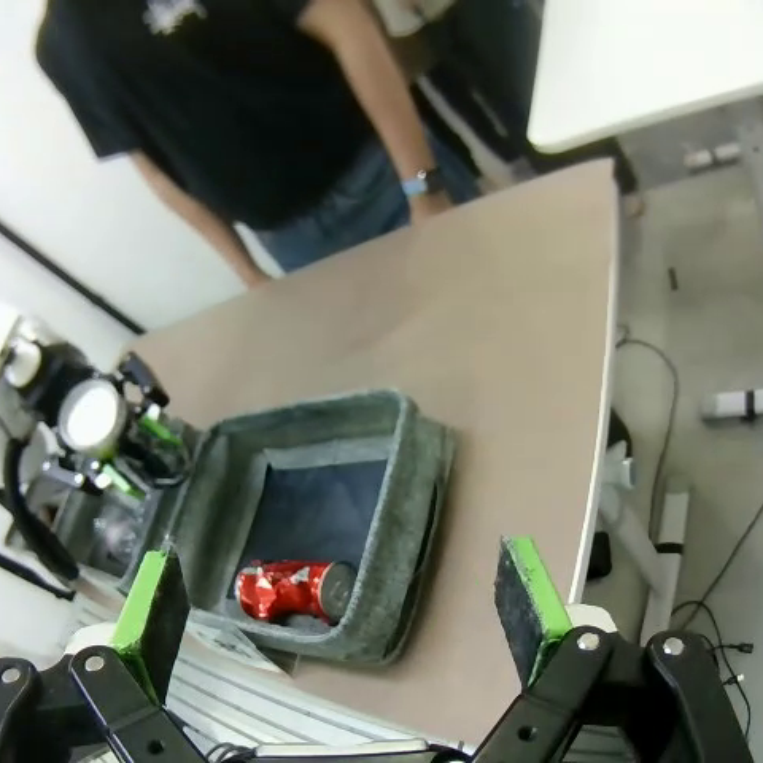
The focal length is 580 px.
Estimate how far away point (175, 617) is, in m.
0.128
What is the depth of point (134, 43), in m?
0.710
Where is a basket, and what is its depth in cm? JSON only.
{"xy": [410, 477], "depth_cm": 45.2}
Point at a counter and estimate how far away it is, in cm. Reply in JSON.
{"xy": [482, 318], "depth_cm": 58.0}
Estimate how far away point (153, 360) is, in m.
1.204
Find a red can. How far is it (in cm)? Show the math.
Pixel: (293, 588)
Edges: (293, 615), (294, 562)
Apparent size = √((294 - 293)² + (615 - 562)²) = 53 px
Actual size ≈ 4.7 cm
Depth = focal length × actual size / apparent size = 580 × 4.7 / 53 = 51.4 cm
